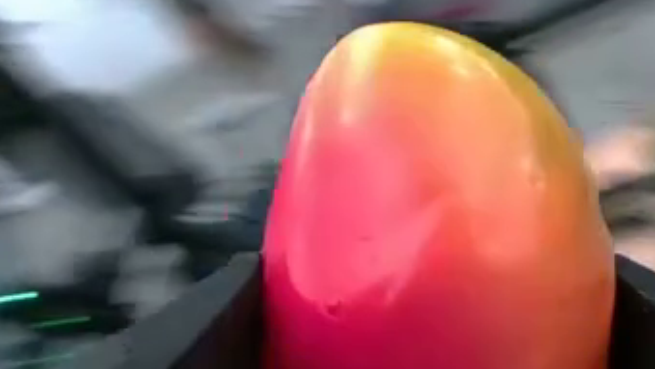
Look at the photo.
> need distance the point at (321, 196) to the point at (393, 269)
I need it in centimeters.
Best guess: 1.5 cm.
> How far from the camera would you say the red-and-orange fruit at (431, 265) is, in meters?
It's 0.082 m away.
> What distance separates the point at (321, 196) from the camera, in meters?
Around 0.089 m.
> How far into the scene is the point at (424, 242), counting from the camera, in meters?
Around 0.083 m.
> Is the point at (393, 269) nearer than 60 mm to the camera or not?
No
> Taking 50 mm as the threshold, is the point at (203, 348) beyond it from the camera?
Yes
